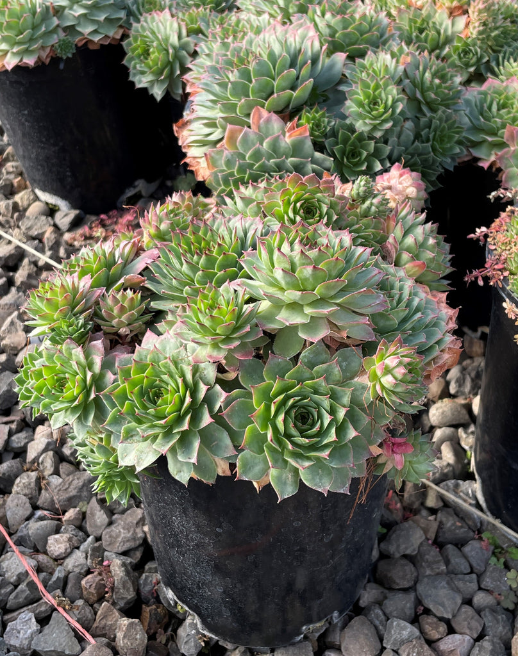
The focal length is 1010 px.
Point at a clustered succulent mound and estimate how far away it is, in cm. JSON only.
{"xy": [249, 337], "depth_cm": 60.3}
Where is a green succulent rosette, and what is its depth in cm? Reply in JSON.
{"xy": [304, 420], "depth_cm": 60.0}
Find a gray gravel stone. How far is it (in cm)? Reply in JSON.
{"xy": [124, 583], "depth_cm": 81.2}
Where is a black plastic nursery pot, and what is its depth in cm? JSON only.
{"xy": [261, 554], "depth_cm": 68.1}
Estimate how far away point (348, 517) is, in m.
0.69
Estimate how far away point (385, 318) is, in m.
0.63
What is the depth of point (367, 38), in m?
0.88
